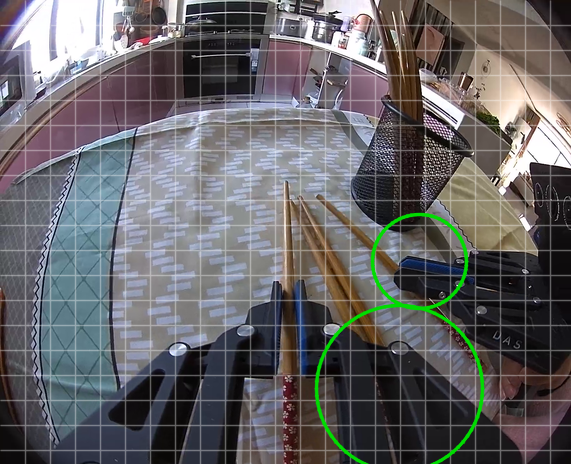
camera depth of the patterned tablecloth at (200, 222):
6.2 inches
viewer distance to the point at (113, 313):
4.0 inches
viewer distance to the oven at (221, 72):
66.7 inches
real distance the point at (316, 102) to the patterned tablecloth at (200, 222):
69.7 inches
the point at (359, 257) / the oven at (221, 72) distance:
91.6 inches
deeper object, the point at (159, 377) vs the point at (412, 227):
the point at (412, 227)
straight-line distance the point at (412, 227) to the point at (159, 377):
8.5 inches
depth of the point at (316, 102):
61.3 inches
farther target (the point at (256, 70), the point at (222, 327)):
the point at (256, 70)
